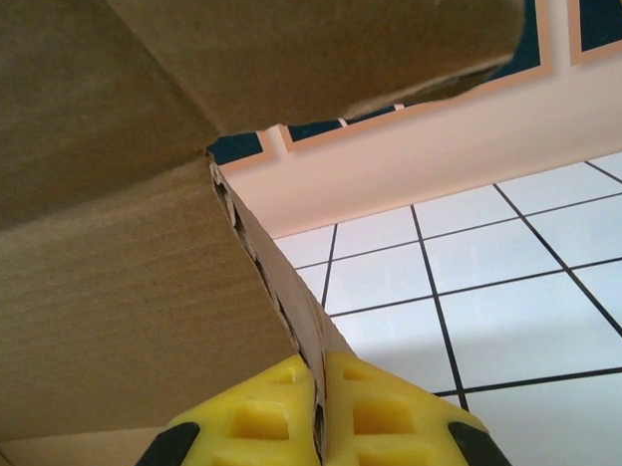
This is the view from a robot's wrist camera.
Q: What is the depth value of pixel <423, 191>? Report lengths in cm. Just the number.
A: 52.6
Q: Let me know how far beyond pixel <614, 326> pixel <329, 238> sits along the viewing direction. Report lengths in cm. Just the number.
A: 25.0
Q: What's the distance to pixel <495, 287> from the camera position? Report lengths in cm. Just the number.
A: 30.8
